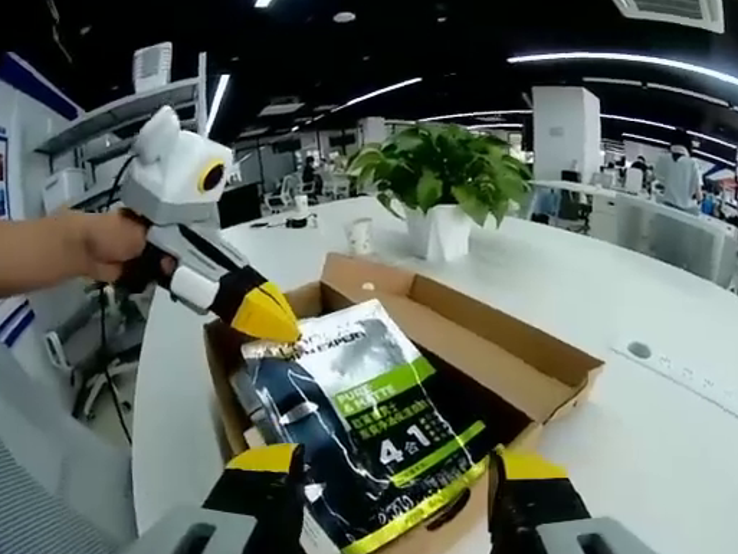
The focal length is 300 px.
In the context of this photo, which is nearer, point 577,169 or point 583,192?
point 583,192

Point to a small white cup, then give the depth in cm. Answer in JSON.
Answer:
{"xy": [360, 235], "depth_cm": 71.9}

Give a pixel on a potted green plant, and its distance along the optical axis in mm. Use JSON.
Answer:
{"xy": [446, 174], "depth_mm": 550}

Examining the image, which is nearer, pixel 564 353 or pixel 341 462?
pixel 341 462

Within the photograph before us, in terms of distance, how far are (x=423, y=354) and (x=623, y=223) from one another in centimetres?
305.5

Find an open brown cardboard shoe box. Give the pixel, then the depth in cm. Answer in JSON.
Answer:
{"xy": [554, 361], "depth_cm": 26.8}

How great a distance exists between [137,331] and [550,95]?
21.336ft

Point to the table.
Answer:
[698, 412]

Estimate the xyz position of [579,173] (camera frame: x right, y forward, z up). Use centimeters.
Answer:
(345.7, 401.4, 186.2)

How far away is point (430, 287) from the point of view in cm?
42.5

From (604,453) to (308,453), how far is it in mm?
252

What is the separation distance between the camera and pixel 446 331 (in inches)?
13.63

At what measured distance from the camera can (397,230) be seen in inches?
37.11

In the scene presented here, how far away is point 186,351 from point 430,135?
0.553 m

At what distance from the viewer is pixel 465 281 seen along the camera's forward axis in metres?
0.545

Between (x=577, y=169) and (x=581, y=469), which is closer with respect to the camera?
(x=581, y=469)

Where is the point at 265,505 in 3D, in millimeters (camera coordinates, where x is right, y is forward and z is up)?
(-30, 61, -60)

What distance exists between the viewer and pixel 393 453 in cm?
14.7

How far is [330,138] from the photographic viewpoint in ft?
20.510

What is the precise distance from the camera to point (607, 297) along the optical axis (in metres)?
0.432

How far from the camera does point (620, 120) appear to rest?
13.086ft
